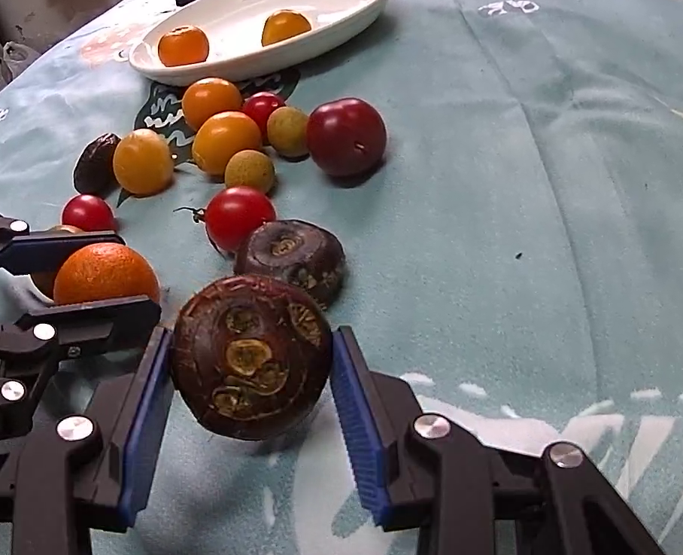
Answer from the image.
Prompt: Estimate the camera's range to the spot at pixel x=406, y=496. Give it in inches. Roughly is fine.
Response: That's 3 in.

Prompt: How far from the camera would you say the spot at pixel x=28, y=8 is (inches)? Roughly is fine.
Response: Estimated at 48 in.

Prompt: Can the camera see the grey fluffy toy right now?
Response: No

